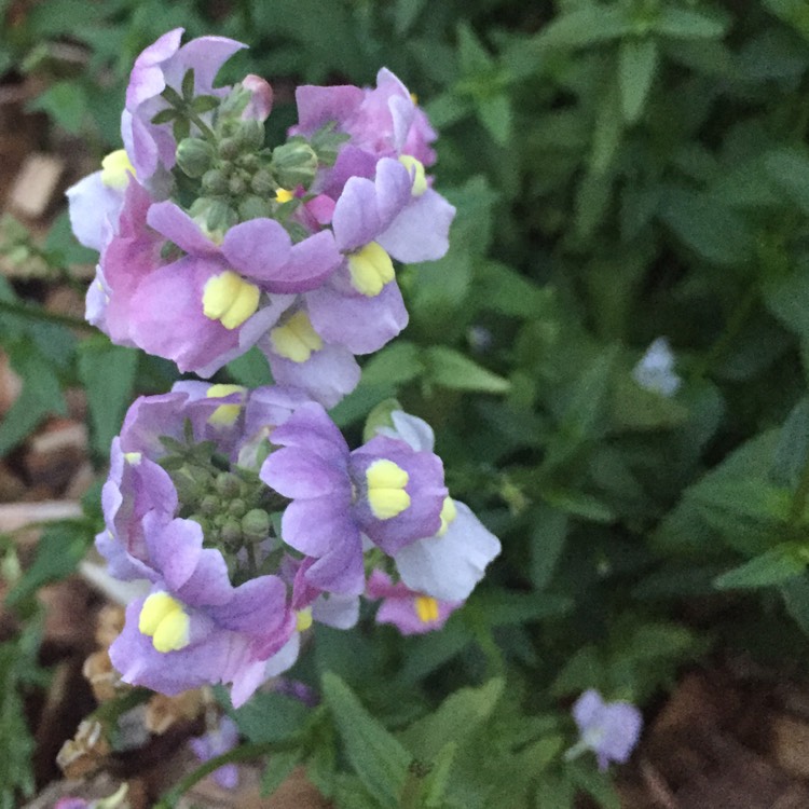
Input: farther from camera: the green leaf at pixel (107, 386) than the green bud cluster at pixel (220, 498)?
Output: Yes.
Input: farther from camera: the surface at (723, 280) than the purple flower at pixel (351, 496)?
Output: Yes.
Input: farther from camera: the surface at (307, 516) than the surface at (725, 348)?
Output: No.
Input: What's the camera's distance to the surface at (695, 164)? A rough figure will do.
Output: That's 26 cm.
